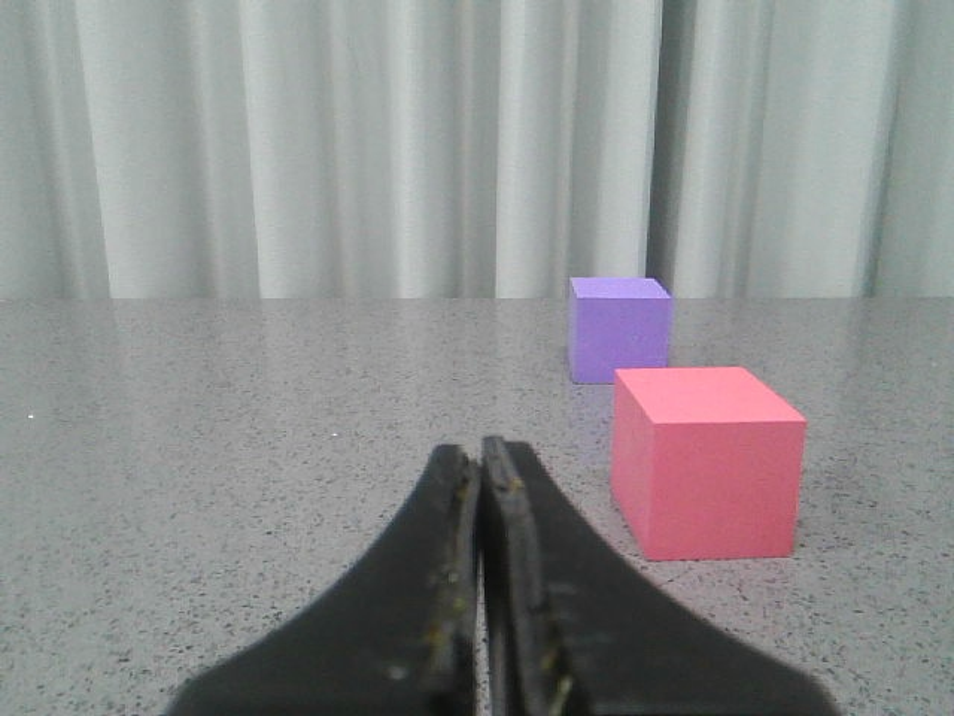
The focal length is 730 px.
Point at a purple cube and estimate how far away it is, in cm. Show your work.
Pixel: (619, 328)
Edge pixels: (570, 331), (670, 331)
Size in the image = 670 - 570 = 100 px
Actual size ≈ 6.5 cm
Depth = focal length × actual size / size in the image = 730 × 6.5 / 100 = 47.5 cm
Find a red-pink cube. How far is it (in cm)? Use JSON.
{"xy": [707, 461], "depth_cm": 28.8}
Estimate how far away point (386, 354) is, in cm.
55.4
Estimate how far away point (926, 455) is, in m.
0.390
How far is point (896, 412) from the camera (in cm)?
44.3
